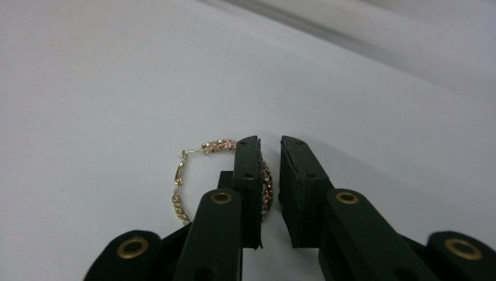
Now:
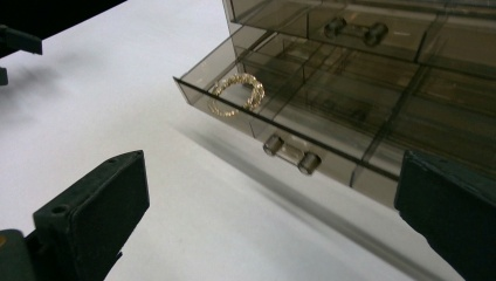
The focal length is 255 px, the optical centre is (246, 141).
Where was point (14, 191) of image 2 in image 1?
out of view
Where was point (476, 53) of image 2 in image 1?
out of view
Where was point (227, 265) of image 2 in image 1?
[129, 51]
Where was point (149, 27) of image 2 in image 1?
out of view
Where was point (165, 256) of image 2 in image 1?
[59, 55]
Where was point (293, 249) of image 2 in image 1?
[198, 30]
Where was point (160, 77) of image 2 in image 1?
out of view
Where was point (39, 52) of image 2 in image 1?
out of view
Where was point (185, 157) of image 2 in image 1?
out of view
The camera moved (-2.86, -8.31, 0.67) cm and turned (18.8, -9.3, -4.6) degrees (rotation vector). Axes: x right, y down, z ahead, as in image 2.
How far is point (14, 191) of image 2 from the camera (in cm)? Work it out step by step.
In image 1: out of view, so can't triangulate
Depth ≈ 23.4 cm
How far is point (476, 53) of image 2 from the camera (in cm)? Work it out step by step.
In image 1: out of view, so can't triangulate
Depth ≈ 12.5 cm
